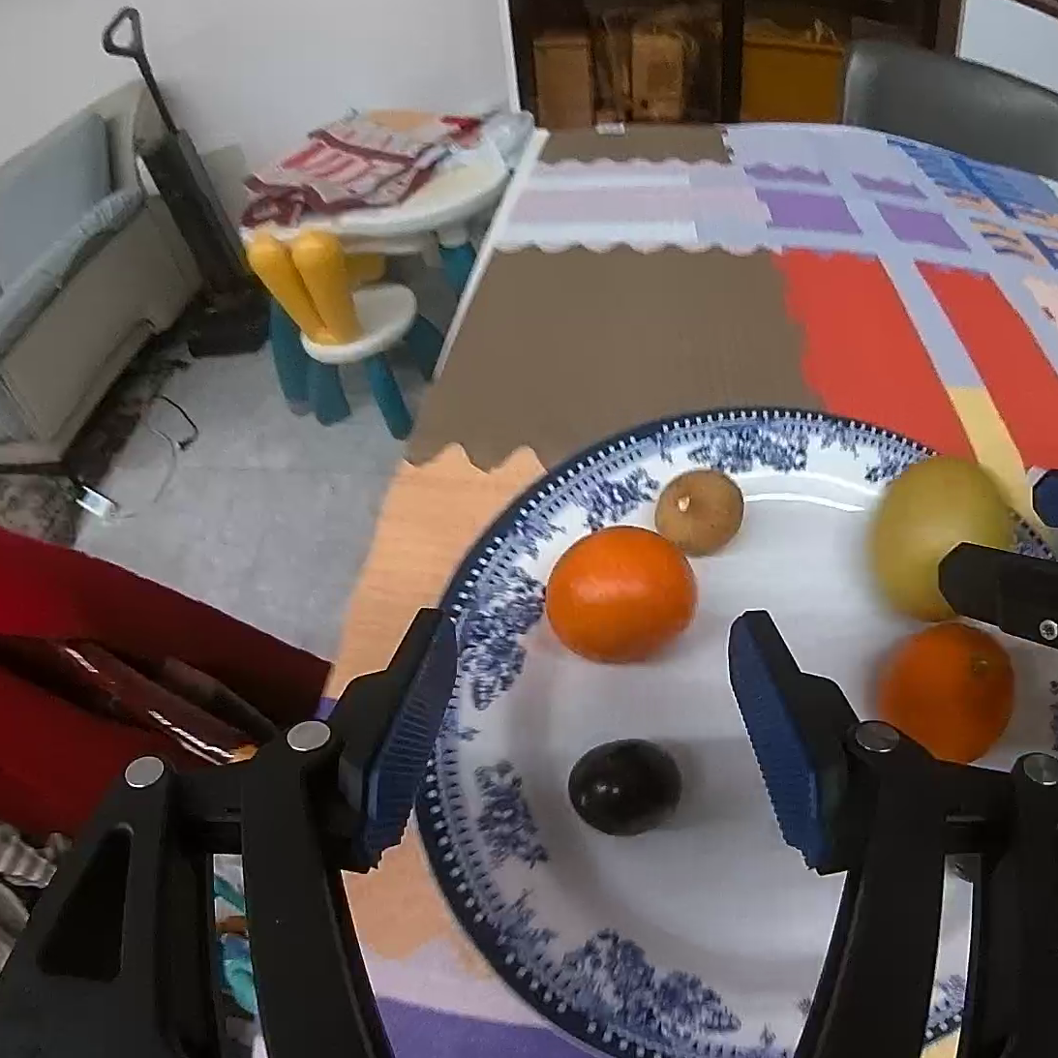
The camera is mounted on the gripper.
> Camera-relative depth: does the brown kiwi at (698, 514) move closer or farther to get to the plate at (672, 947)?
closer
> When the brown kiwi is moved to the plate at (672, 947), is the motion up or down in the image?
down
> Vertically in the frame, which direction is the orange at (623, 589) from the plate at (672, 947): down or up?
up
